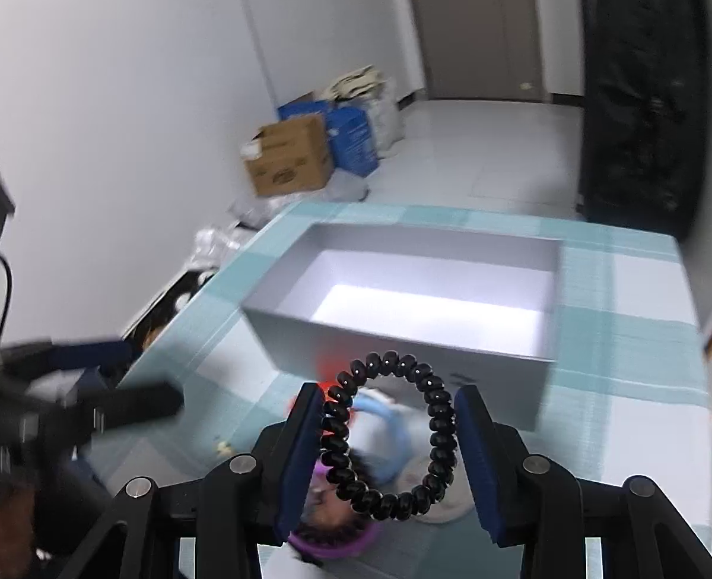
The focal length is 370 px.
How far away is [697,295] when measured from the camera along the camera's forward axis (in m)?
0.305

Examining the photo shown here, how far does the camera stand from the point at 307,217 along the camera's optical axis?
0.421 m

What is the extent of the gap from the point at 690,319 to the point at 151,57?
1.310m

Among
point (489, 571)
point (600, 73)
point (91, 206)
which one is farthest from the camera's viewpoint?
point (91, 206)

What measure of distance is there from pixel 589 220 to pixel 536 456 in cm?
51.9

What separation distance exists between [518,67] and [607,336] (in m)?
2.401

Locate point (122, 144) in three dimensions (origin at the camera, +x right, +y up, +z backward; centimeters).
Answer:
(-69.1, 42.0, -85.0)

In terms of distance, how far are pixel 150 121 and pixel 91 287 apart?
516 millimetres

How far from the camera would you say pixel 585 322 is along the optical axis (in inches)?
8.46

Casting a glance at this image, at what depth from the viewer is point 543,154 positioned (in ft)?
4.472

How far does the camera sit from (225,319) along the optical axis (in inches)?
12.34

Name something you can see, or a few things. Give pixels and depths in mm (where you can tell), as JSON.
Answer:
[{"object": "grey box", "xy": [431, 302], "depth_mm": 267}, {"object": "black coil hair tie", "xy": [388, 435]}]

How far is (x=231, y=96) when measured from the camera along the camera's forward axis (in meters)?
1.133

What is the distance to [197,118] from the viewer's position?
104.3cm

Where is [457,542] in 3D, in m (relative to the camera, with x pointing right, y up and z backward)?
(0.046, -0.121, -0.139)

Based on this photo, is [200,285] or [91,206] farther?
[200,285]

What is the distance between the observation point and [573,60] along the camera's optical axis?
1.647 meters

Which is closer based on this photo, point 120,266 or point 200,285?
point 120,266
